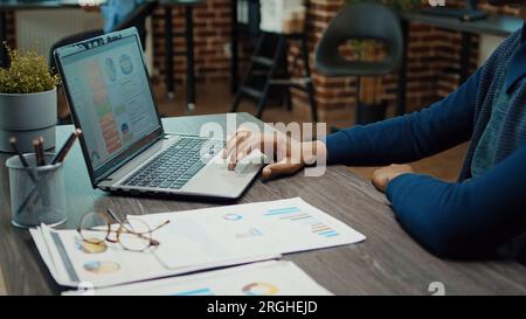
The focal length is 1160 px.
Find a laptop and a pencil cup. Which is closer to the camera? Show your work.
Laptop: pixel (136, 126), depth ≈ 219.9 cm
Pencil cup: pixel (36, 192), depth ≈ 185.8 cm
Depths: 185.8 < 219.9
Answer: pencil cup
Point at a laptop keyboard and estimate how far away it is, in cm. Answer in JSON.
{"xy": [175, 164], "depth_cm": 215.6}
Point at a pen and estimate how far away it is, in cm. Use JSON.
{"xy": [20, 155], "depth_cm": 185.8}
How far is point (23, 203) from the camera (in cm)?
186.2
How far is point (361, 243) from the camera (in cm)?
183.0
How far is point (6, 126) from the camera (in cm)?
223.9
